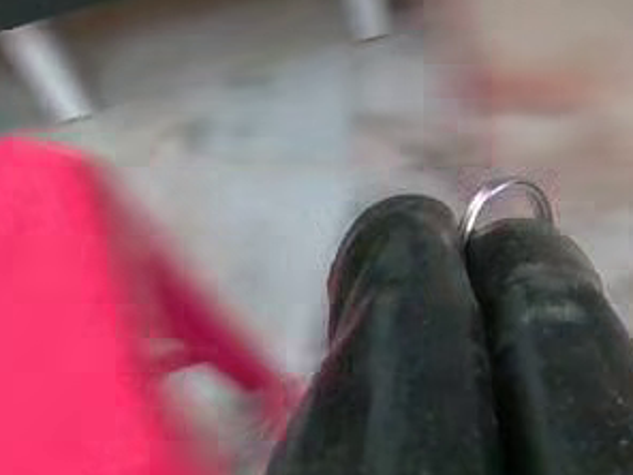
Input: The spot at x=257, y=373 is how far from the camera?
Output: 30.2 inches
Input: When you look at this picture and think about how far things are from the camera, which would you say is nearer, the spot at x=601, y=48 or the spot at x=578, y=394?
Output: the spot at x=578, y=394
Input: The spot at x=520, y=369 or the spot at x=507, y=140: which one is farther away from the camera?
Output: the spot at x=507, y=140
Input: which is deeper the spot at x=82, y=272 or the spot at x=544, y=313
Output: the spot at x=82, y=272
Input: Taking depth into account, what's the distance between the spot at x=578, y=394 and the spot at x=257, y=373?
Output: 28.4 inches
